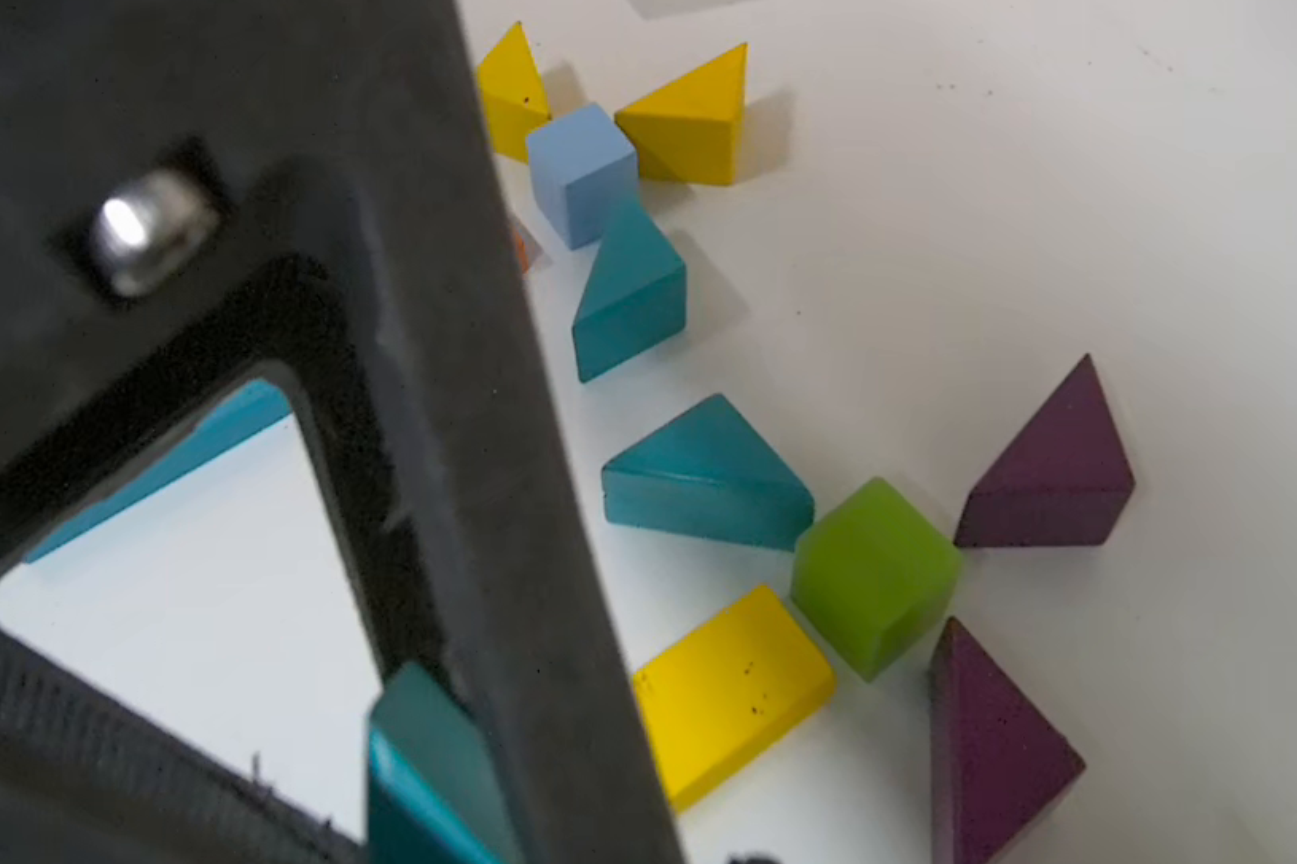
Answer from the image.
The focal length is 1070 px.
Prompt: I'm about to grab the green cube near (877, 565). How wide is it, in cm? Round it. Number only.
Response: 4

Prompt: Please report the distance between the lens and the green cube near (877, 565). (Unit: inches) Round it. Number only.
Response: 11

